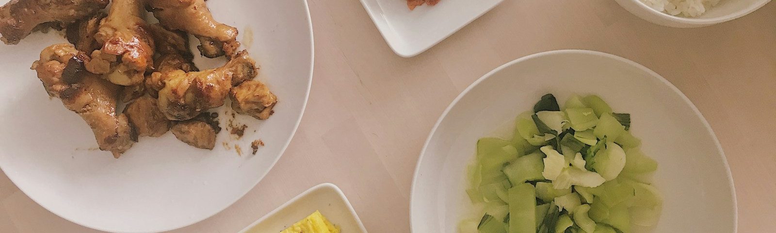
In the real world, the longest dimension of the roasted chicken drumstick at (85, 95) is about 9.0cm.
From the viewpoint of this photo, the pale green vegetable slice at (577, 178) is 37.4cm away.
End to end, the pale green vegetable slice at (577, 178) spans about 3.4cm.
The roasted chicken drumstick at (85, 95) lies at roughly 38.3cm from the camera.
A straight line from the pale green vegetable slice at (577, 178) to the roasted chicken drumstick at (85, 95) would be 34.2cm long.
